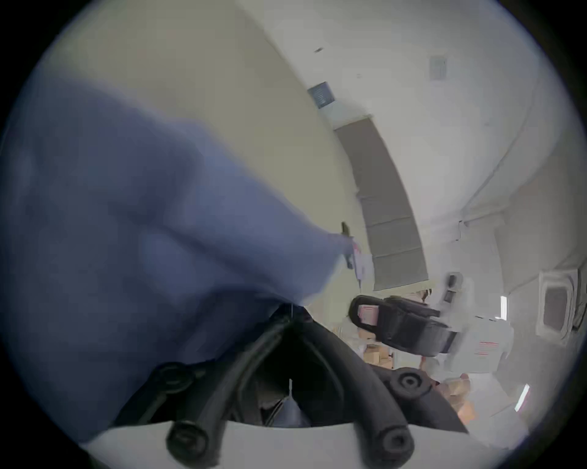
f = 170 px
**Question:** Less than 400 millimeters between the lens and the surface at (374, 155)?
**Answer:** No.

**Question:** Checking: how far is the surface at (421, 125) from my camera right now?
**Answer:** 1055 millimeters.

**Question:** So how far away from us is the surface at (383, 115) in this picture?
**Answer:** 1025 millimeters.

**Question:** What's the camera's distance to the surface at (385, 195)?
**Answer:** 828 millimeters.

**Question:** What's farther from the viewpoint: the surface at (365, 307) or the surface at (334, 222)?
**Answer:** The surface at (334, 222).

